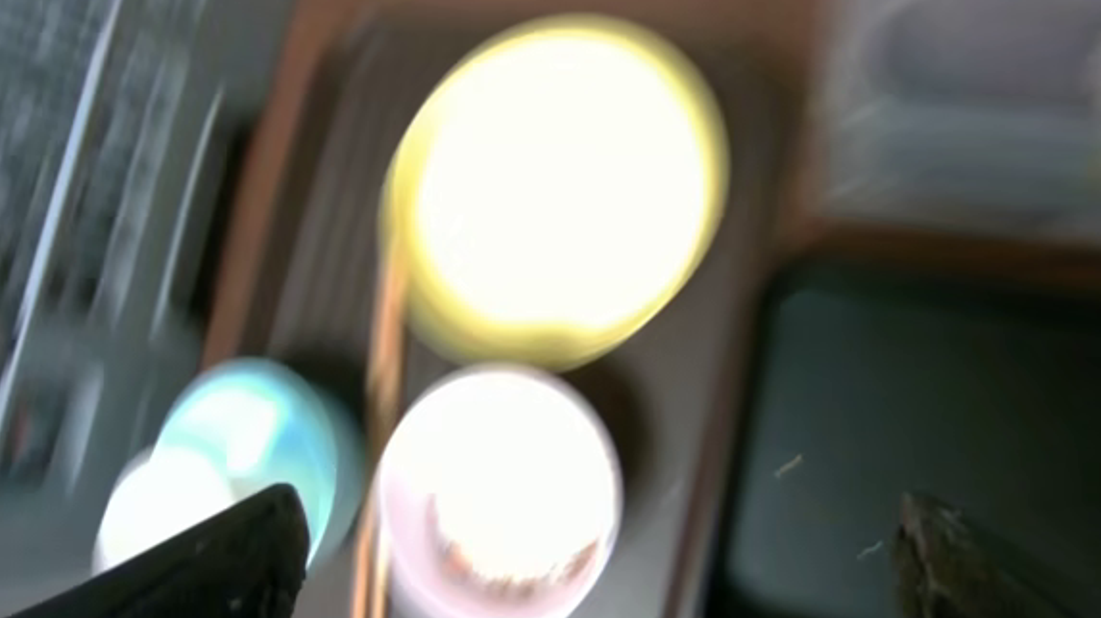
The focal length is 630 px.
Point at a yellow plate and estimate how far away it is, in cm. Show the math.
Location: (560, 171)
Edges: (417, 329), (686, 60)
Apparent span = sqrt((686 - 417)**2 + (329 - 60)**2) = 380 px
Real span ~ 21.5 cm
Depth = focal length * real span / apparent span = 630 * 21.5 / 380 = 35.6 cm
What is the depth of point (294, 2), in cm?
43.0
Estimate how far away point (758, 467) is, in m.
0.305
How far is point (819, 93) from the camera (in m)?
0.323
